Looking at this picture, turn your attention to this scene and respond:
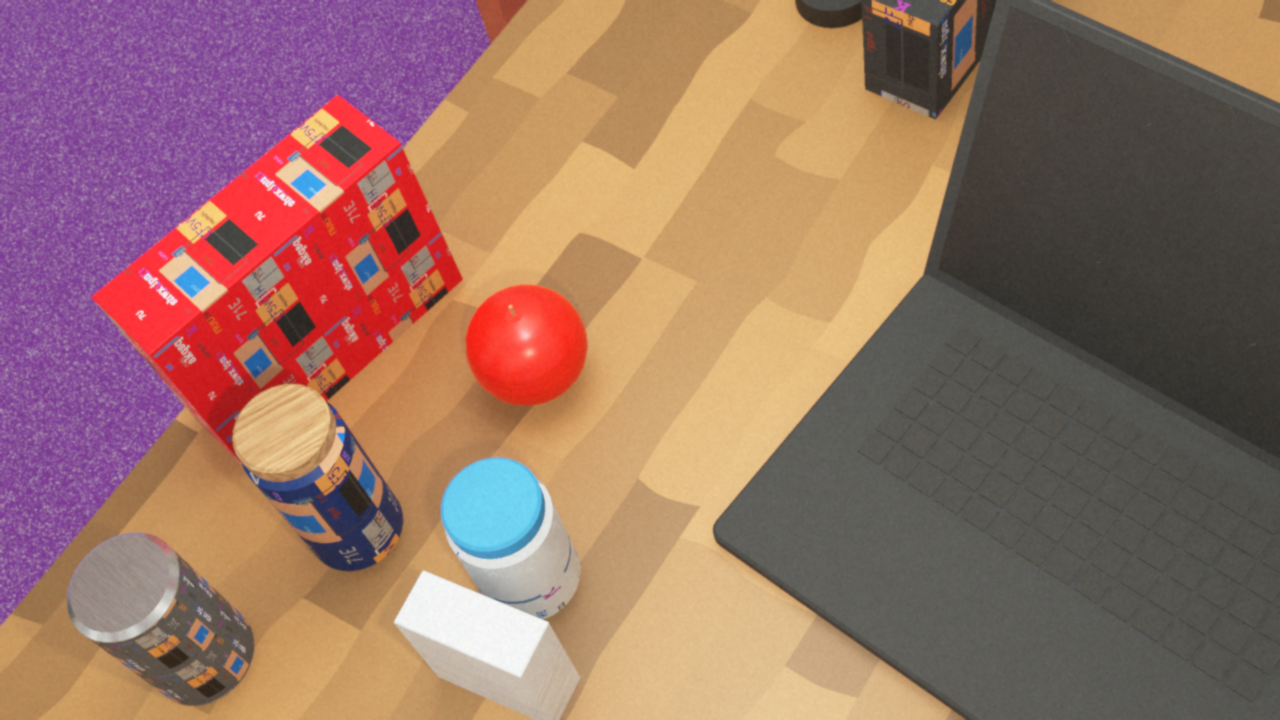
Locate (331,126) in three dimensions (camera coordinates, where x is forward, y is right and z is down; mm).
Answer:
(942, -195, -147)

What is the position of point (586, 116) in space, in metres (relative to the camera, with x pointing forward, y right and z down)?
(1.118, -0.040, -0.183)

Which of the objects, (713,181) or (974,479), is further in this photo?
(713,181)

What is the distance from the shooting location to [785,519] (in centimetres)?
91.3

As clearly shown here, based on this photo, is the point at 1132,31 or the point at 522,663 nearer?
the point at 522,663

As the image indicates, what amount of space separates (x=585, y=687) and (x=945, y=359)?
306 millimetres

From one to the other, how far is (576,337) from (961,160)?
0.870 ft

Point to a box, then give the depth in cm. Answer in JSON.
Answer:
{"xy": [488, 648], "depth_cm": 81.2}

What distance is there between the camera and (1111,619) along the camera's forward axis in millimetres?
851

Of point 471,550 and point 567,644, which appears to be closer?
point 471,550

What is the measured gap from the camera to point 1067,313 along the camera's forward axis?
925 mm

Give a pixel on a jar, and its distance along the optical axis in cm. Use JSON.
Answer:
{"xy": [318, 476], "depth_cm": 84.8}

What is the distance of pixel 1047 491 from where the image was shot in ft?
2.937

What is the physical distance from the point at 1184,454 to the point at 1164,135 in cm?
19.9

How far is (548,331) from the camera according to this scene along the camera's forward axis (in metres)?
0.944

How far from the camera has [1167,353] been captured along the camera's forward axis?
0.890 meters

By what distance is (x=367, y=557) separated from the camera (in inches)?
36.91

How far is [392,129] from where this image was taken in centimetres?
239.1

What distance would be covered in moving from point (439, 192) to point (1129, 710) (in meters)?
0.595
